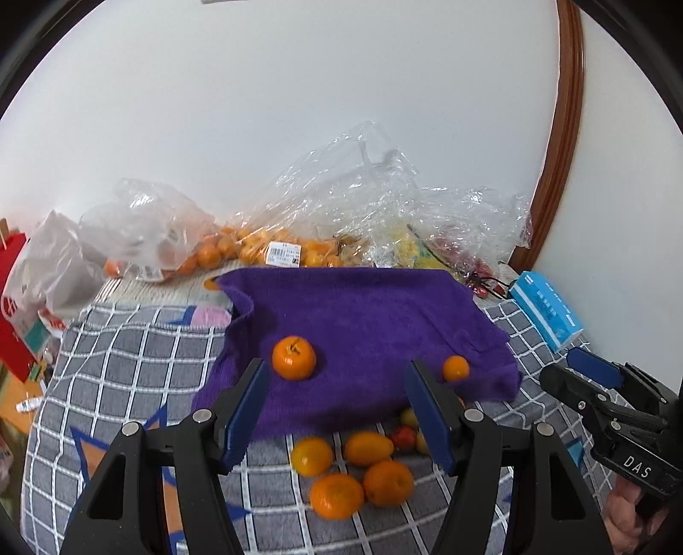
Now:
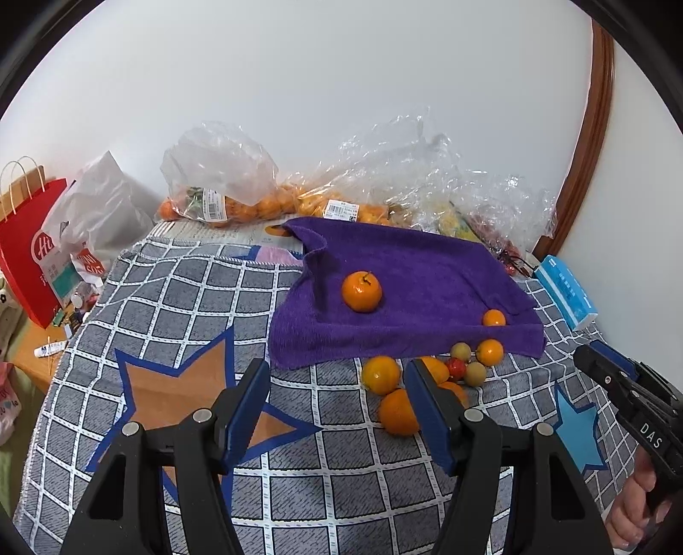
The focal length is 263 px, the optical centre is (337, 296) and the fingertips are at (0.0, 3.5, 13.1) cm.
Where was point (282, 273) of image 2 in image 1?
[216, 338]
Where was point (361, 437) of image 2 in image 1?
[292, 520]
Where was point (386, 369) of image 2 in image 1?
[316, 452]
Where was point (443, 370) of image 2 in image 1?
[386, 444]
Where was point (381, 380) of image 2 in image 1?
[310, 464]
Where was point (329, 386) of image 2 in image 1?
[259, 467]
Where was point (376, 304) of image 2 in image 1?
[310, 371]
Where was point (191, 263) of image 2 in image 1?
[127, 334]
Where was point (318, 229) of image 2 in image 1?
[250, 285]
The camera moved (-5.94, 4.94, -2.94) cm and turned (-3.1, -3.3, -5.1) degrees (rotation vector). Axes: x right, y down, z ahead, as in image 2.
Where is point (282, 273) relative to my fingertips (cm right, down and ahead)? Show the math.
In image 1: (216, 338)
Lens distortion: too large to triangulate
Estimated depth ≈ 31.9 cm
Right of the camera ≈ -6.8 cm
Down from the camera ≈ -2.9 cm
Offset = (right, down, depth) − fingertips = (-6.8, -2.9, 31.9) − (0.0, 3.5, 13.1) = (-6.8, -6.4, 18.8) cm
If I closed now, would that point be between the fingertips? no
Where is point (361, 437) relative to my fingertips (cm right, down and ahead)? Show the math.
In image 1: (292, 520)
Lens distortion: too large to triangulate
Estimated depth ≈ 18.4 cm
Right of the camera ≈ 1.9 cm
Down from the camera ≈ 11.0 cm
Offset = (right, down, depth) − fingertips = (1.9, 11.0, 18.4) − (0.0, 3.5, 13.1) = (1.9, 7.5, 5.3) cm
If I closed now, would that point be between the fingertips? no
